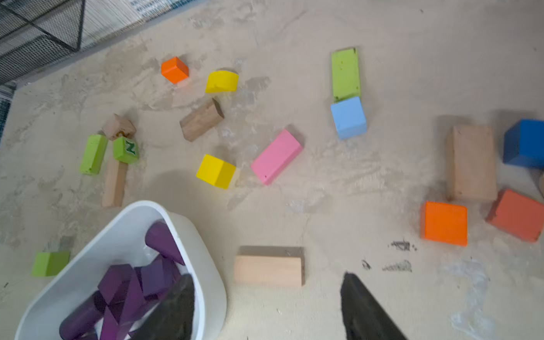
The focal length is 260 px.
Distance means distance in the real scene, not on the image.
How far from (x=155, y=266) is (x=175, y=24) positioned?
376 mm

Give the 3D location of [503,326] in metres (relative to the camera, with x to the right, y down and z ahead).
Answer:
(0.184, 0.115, 0.221)

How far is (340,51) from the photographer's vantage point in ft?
1.003

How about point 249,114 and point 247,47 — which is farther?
point 247,47

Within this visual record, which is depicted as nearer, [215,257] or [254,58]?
[215,257]

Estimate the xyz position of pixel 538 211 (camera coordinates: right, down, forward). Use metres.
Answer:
(0.214, 0.030, 0.215)

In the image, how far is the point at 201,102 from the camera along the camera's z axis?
38.7cm

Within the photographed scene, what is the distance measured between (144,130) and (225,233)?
220 millimetres

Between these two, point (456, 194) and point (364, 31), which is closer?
point (456, 194)

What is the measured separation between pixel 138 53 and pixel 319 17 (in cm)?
34.0

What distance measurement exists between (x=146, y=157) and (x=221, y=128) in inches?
5.26

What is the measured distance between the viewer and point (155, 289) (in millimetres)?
307

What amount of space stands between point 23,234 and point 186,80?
0.388 metres

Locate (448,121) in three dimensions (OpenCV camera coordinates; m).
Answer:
(0.179, -0.046, 0.263)

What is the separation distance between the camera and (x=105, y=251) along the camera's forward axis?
0.328 m

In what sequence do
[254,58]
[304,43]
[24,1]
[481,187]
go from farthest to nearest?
[24,1]
[254,58]
[304,43]
[481,187]

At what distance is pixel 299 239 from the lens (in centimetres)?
29.2

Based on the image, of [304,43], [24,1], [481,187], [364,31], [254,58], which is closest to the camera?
[481,187]

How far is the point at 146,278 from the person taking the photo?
0.315m

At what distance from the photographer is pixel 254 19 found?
386 mm

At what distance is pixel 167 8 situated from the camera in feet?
1.599

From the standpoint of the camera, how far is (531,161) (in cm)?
22.0

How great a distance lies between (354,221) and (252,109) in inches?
7.27
